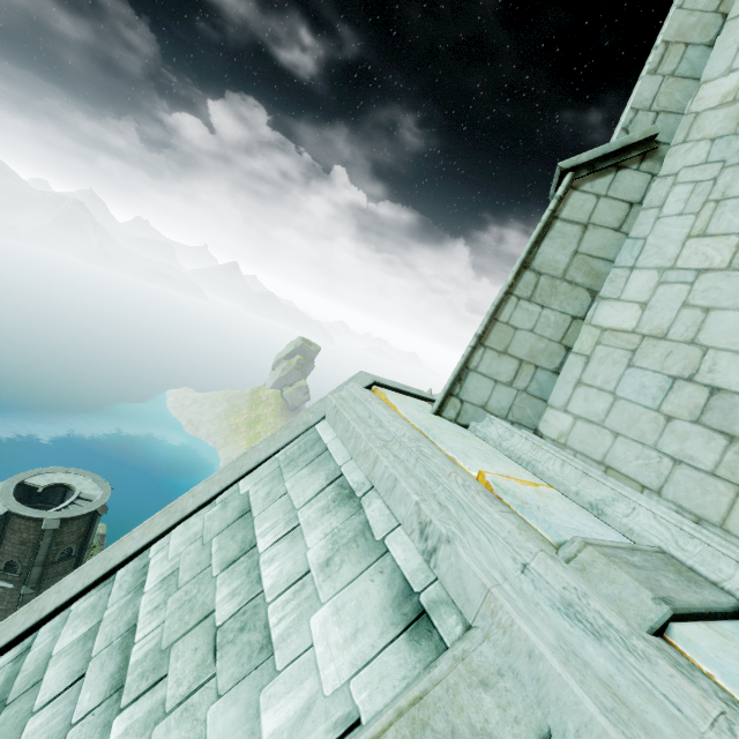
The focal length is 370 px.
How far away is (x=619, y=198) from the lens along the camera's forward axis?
4.34 m

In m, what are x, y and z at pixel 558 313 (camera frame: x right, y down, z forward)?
(2.32, -0.69, 4.54)

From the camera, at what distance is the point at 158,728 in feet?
9.05

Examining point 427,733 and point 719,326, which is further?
point 719,326

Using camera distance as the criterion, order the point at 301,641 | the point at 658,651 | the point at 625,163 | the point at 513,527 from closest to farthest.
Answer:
the point at 658,651, the point at 513,527, the point at 301,641, the point at 625,163

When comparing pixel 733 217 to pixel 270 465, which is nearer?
pixel 733 217

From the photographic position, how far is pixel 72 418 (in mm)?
74062

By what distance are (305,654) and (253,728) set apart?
0.49 m

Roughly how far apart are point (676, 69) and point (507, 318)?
3275 millimetres

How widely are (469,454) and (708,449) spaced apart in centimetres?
196

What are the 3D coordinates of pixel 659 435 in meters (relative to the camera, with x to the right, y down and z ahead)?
(2.72, 0.62, 3.46)

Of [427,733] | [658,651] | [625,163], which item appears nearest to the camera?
[658,651]

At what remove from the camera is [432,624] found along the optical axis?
7.84ft

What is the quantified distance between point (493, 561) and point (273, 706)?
1.77 metres

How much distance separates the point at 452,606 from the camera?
2.42 m

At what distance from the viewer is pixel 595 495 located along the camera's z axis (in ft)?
11.0

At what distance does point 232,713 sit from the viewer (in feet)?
8.45

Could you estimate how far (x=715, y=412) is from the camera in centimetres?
316

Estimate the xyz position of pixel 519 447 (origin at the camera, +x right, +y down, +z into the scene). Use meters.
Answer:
(1.70, 0.89, 4.20)

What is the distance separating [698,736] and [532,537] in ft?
3.55

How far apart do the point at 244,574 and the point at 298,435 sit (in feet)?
6.28

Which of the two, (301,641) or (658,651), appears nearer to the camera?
(658,651)

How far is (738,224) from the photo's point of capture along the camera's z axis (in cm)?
341
